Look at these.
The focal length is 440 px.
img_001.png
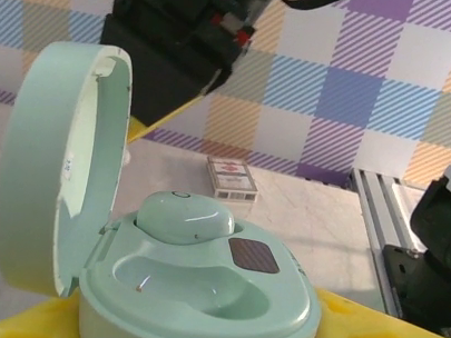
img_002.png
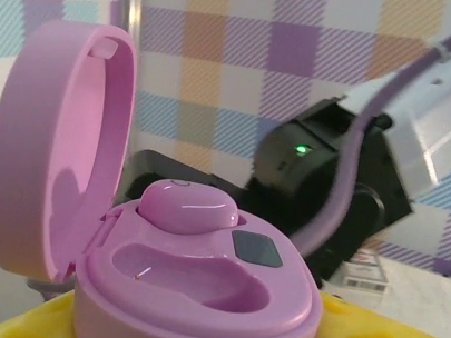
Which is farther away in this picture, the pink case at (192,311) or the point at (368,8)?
point at (368,8)
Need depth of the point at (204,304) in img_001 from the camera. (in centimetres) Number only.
7.0
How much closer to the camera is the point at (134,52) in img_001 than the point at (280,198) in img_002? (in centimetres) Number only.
4.4
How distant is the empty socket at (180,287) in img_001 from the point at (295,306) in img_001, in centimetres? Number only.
1.9
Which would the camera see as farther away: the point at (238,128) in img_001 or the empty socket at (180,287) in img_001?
point at (238,128) in img_001
